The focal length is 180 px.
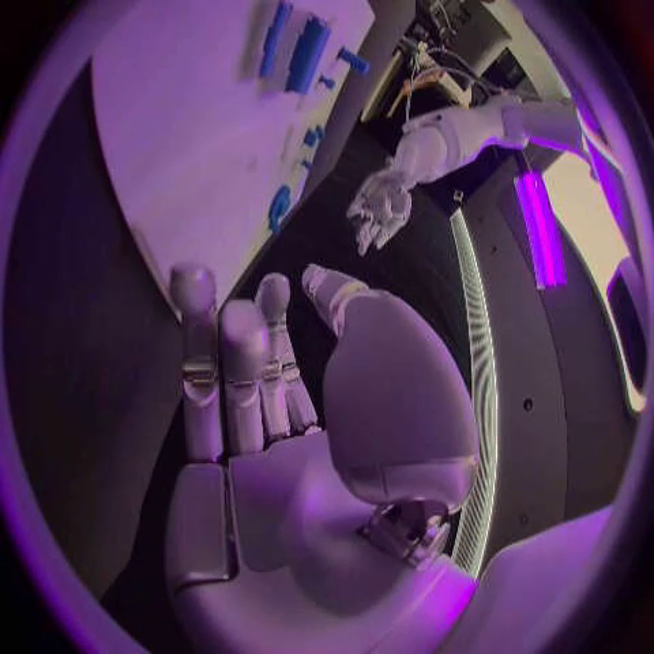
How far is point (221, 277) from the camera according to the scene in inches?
9.44

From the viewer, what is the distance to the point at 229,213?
0.579ft

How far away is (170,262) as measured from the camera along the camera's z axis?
121mm

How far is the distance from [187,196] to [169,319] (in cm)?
10.4

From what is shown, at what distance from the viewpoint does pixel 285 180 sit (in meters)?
0.278

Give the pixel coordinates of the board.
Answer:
[162,151]

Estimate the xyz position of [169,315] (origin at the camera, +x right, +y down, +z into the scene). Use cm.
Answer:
(-15.5, -0.9, 15.0)

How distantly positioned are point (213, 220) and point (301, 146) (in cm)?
19.4

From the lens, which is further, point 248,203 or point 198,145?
point 248,203

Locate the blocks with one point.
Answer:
[307, 53]

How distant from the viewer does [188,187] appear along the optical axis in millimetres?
100

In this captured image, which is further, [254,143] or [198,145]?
[254,143]

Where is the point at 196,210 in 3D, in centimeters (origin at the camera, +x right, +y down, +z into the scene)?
(-10.6, -7.9, 12.3)

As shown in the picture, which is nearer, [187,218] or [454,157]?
[187,218]

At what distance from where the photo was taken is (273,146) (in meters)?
0.176

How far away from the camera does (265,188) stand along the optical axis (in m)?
0.225

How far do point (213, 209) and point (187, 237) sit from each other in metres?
0.035

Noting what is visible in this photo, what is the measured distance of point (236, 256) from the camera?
10.21 inches

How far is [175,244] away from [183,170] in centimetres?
5.0
